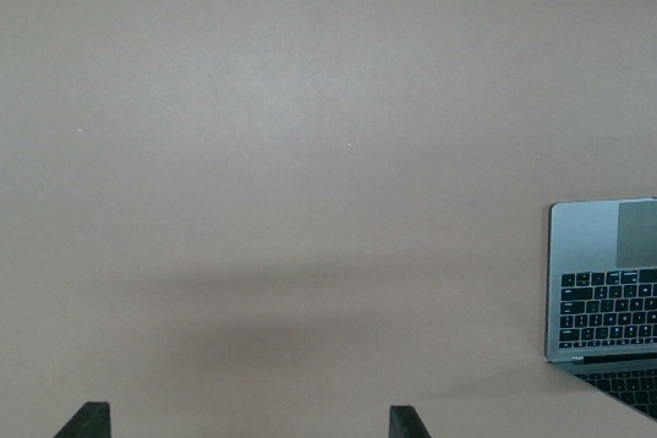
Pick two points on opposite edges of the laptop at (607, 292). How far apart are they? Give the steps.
Real span ≈ 24.1 cm
Edge pixels: (607, 201), (607, 393)
Apparent span = 393 − 201 = 192 px
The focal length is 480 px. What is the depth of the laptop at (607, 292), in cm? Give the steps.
Distance = focal length × real span ÷ apparent span = 480 × 24.1 ÷ 192 = 60.2 cm
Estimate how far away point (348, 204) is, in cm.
59.1
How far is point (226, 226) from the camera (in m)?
0.594
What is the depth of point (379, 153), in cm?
58.2
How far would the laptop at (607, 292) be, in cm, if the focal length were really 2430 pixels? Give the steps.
Distance = focal length × real span ÷ apparent span = 2430 × 24.1 ÷ 192 = 305.0 cm
